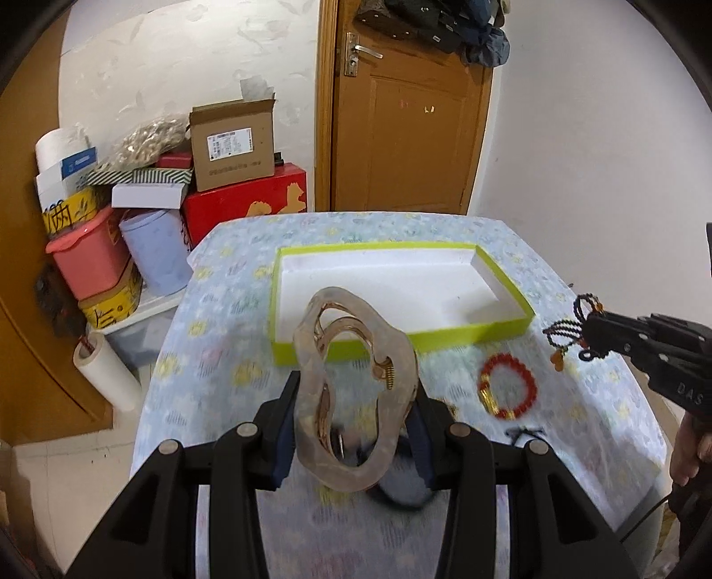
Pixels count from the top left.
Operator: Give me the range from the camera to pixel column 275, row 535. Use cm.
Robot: 13 centimeters
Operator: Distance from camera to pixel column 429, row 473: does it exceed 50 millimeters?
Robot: yes
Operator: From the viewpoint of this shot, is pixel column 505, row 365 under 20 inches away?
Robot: yes
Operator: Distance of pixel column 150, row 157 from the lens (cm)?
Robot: 47 centimeters
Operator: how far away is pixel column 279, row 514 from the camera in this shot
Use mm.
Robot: 142 millimeters
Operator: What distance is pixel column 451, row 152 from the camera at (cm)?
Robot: 113 centimeters
